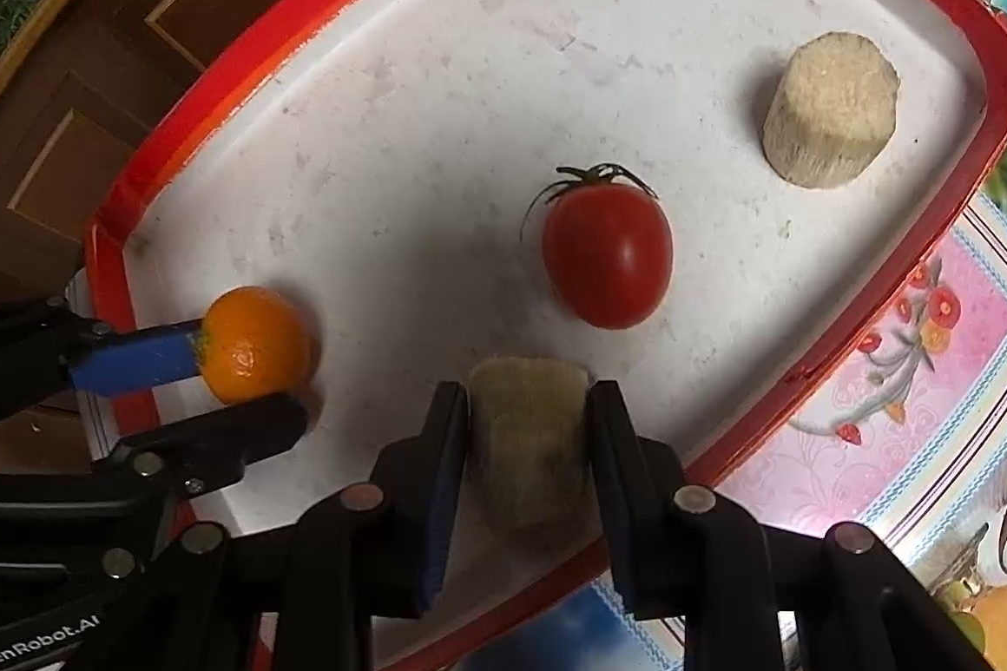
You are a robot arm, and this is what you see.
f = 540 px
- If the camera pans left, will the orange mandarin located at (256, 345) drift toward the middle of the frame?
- yes
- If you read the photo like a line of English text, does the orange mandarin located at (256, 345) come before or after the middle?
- before
